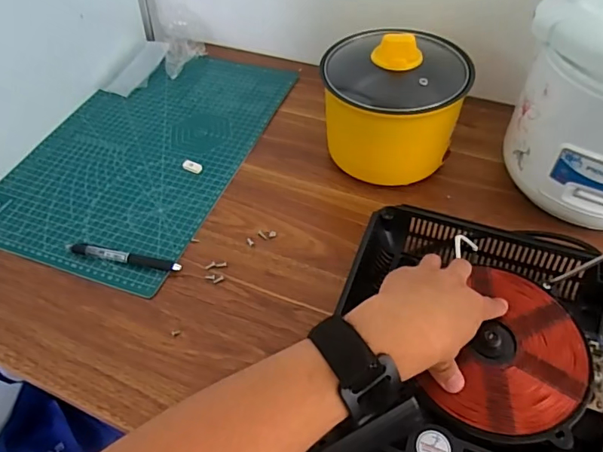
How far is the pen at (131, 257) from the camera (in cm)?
52.5
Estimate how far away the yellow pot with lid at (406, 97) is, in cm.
56.8
